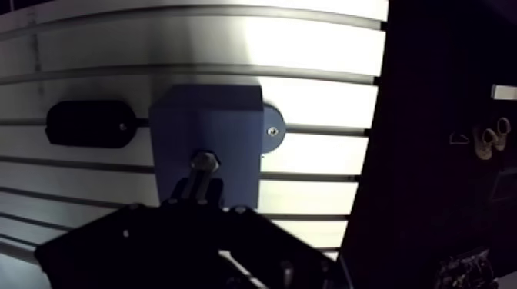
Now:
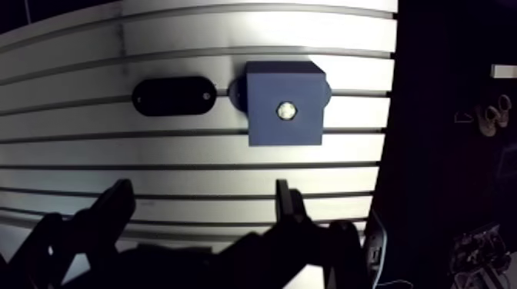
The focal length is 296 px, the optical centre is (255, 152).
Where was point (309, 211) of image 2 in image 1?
hidden
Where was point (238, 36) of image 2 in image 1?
[163, 51]
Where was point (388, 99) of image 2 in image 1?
[365, 139]
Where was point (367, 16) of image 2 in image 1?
[344, 25]
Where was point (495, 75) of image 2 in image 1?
[496, 96]
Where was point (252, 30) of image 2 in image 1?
[182, 42]
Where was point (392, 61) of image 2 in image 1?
[375, 88]
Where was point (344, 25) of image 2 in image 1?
[309, 37]
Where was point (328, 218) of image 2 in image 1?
hidden
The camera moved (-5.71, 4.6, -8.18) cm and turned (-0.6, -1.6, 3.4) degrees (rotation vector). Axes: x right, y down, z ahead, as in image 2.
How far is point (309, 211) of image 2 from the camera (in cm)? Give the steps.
Same point in image 1: hidden, so can't triangulate
Depth by eye ≈ 42.2 cm
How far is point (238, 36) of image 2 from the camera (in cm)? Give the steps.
Same point in image 1: (163, 51)
Lens distortion: too large to triangulate
Depth by eye ≈ 31.1 cm
